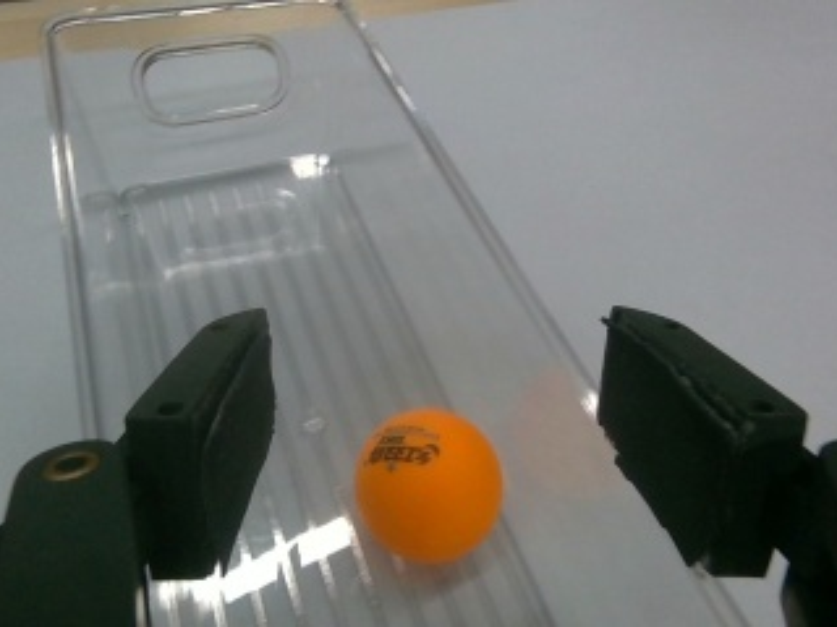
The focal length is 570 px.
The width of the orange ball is 0.040 m.
